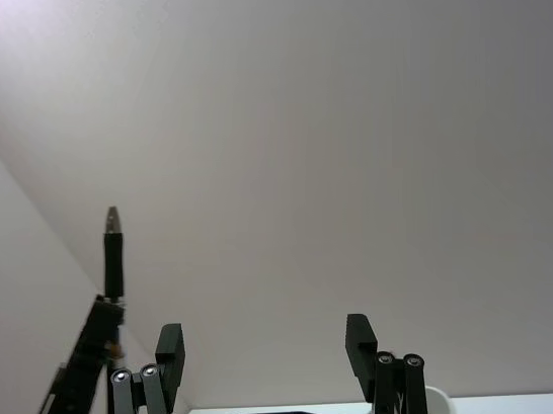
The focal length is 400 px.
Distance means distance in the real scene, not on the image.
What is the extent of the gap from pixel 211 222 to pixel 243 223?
0.184 feet

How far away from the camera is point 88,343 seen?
212 mm

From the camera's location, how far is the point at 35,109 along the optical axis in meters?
0.62

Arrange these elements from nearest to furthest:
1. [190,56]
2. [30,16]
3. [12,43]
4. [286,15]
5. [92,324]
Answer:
[92,324] < [286,15] < [190,56] < [30,16] < [12,43]

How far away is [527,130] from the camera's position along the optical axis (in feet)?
1.01

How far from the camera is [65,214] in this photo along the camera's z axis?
75.4cm

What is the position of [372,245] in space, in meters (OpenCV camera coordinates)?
(0.101, 0.041, 0.430)

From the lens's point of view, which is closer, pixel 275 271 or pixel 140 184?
pixel 275 271

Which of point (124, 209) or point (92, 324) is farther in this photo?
point (124, 209)

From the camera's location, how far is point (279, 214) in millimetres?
477

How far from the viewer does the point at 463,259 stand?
38.3 cm

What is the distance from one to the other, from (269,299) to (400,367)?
42.0cm

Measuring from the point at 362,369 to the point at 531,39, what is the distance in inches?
10.11

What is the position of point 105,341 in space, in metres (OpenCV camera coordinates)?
(-0.096, 0.076, 0.217)

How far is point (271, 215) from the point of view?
0.48 metres

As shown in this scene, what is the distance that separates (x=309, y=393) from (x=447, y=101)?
1.576 ft

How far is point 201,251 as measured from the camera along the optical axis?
0.59 metres

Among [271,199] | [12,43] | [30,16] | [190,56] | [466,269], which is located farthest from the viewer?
[12,43]

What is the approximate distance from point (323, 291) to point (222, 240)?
0.16 meters

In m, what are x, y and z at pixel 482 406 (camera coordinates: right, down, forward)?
(0.224, 0.217, 0.437)

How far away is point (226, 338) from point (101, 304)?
471mm

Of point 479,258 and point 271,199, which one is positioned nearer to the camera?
point 479,258

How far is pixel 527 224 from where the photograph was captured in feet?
1.11
